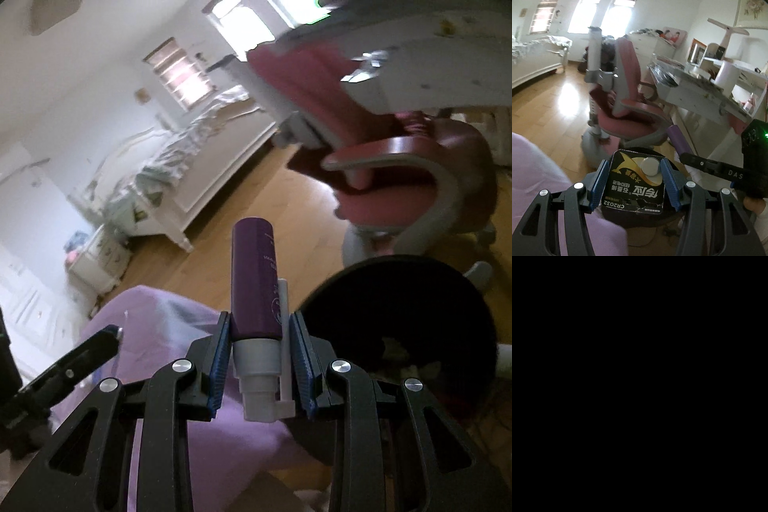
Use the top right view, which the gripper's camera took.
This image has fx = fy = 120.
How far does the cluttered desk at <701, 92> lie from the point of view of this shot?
About 13.5in.
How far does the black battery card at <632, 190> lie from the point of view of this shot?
About 4.0in.
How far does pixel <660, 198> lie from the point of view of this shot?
About 4.0in.
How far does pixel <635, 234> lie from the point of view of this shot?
About 20.0in.
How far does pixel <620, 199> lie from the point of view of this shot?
About 3.8in.
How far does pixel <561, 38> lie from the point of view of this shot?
About 59.9in.
